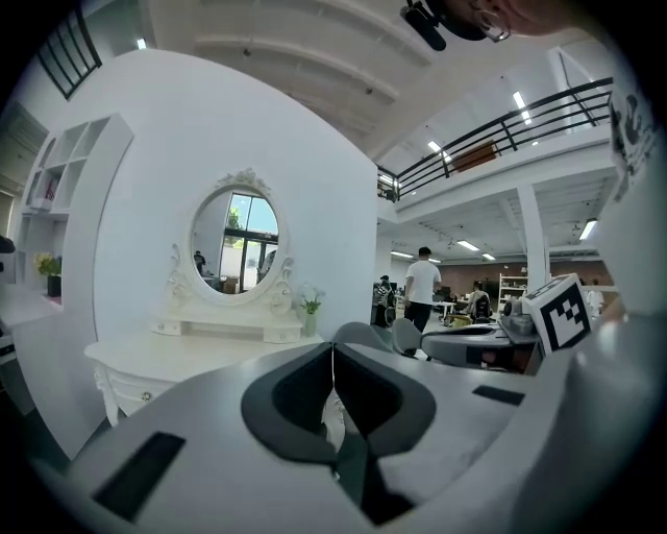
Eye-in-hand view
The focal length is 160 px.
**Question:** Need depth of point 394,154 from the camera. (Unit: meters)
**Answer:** 3.526

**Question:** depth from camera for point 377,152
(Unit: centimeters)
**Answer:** 341.4

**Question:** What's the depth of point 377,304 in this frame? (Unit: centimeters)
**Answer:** 408.2

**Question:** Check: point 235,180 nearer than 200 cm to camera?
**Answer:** Yes.

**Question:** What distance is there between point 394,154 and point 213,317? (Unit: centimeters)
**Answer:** 485.8

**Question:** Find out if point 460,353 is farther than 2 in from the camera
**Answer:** Yes.

